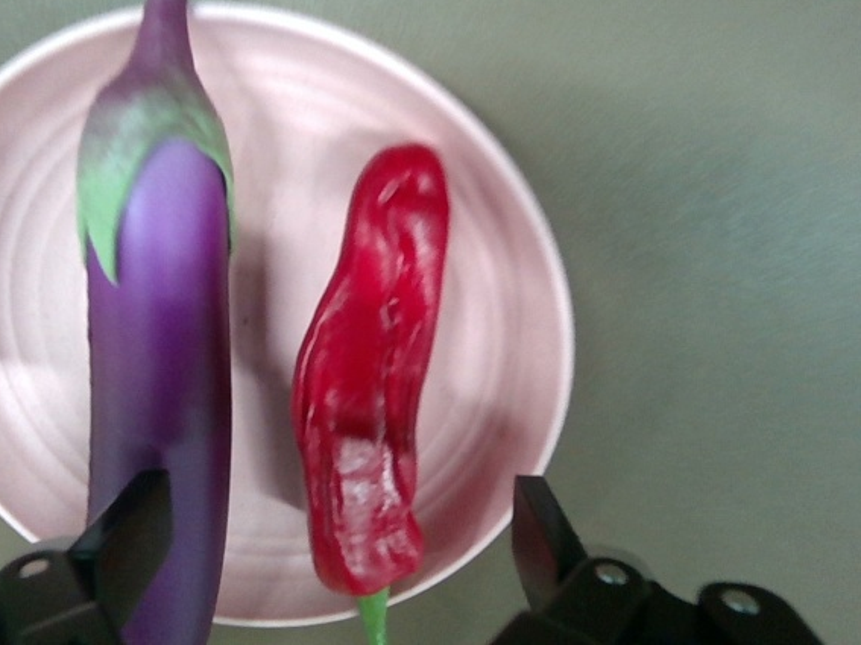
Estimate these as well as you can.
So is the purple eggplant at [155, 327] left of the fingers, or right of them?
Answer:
Left.
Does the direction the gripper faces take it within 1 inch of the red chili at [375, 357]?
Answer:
No.
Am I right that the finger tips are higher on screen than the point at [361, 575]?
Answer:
Yes.
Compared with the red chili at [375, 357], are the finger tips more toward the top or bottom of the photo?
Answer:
Bottom.
